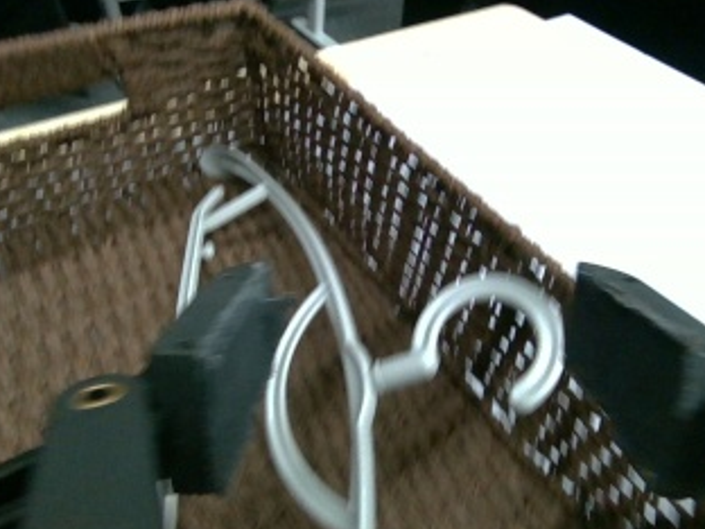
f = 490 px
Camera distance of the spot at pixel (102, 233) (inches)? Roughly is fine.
Estimated at 13 inches.
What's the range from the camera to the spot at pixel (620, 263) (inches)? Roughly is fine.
15 inches, roughly.
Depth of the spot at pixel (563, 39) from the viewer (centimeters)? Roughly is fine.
Depth: 64 centimeters.
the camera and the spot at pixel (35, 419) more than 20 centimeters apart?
Yes.
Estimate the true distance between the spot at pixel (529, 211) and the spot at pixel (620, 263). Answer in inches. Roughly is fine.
About 3 inches apart.
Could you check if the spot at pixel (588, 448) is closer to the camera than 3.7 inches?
No.
